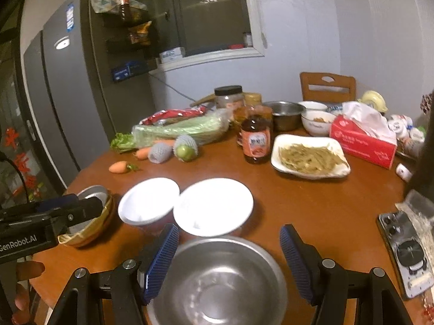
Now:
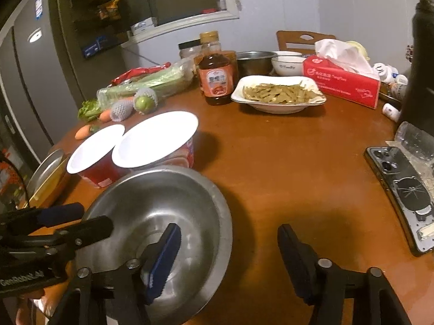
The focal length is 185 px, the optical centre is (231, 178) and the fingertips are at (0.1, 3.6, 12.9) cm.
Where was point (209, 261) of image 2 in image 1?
[266, 316]
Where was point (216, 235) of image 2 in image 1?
[274, 298]
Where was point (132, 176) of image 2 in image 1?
[198, 241]
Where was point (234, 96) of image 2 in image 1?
[273, 160]
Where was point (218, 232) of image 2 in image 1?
[276, 296]
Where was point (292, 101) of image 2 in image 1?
[322, 168]
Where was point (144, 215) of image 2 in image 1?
[203, 271]
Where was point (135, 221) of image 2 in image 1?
[195, 275]
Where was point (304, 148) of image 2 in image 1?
[330, 216]
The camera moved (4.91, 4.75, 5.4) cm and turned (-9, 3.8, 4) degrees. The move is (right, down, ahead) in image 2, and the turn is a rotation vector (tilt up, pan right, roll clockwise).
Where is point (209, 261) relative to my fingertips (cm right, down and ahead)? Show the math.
Match in image 1: (266, 316)
Lens distortion: too large to triangulate
Depth by eye ≈ 13.7 cm
Right of the camera ≈ -1.7 cm
Down from the camera ≈ 6.7 cm
From the fingertips = (right, down, depth) - fingertips = (-1.7, 6.7, 13.7) - (0.1, 3.6, 12.9) = (-1.8, 3.1, 0.8) cm
Between the fingers? no
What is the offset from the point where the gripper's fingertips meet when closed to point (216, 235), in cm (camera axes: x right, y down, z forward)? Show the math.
Match in image 1: (274, 298)
Lens distortion: too large to triangulate
Depth by eye ≈ 12.4 cm
Right of the camera ≈ -1.0 cm
Down from the camera ≈ 4.0 cm
From the fingertips = (right, down, depth) - fingertips = (-1.0, 4.0, 12.4) - (0.1, 3.6, 12.9) = (-1.1, 0.4, -0.5) cm
Between the fingers? yes
